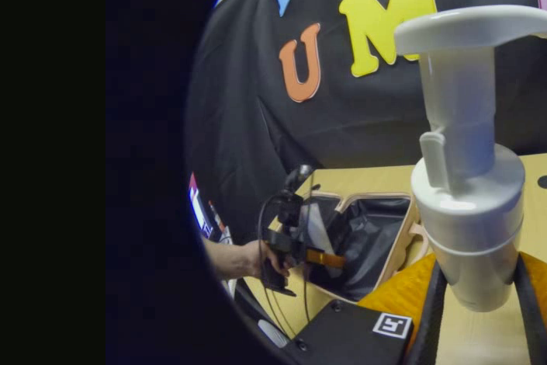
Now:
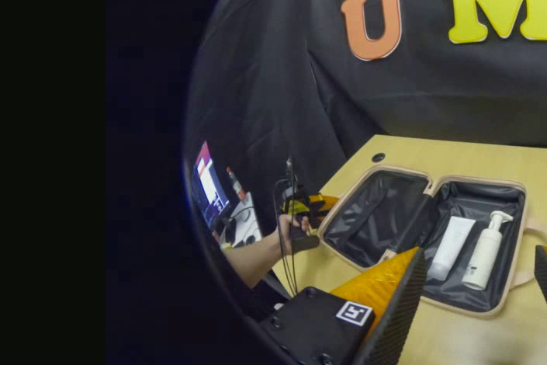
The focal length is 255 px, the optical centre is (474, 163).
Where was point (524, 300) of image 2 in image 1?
hidden
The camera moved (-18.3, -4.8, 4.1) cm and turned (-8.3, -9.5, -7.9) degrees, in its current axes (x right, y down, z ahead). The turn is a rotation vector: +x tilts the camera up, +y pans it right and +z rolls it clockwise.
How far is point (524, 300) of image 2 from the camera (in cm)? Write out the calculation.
Match in image 1: hidden, so can't triangulate
Estimated depth ≈ 39.4 cm
